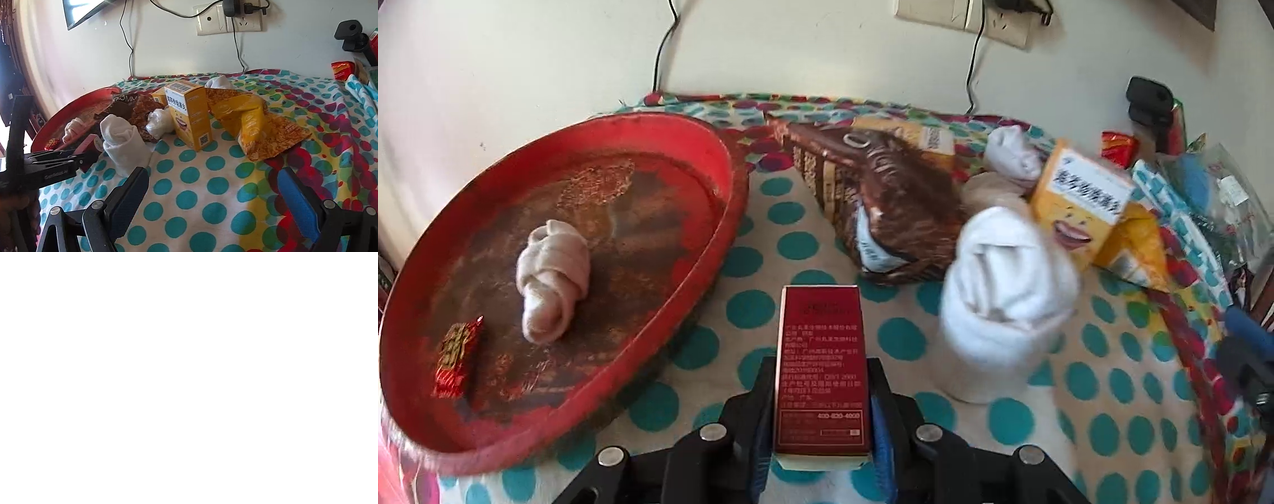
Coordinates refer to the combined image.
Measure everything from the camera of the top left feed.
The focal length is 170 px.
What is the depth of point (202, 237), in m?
0.13
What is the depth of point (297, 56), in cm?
37.4
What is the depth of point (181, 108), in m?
0.20
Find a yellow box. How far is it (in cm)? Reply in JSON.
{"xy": [190, 116], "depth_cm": 19.9}
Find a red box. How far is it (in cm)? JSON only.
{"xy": [89, 145], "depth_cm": 20.5}
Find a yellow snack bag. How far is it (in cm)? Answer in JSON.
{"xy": [252, 124], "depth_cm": 18.5}
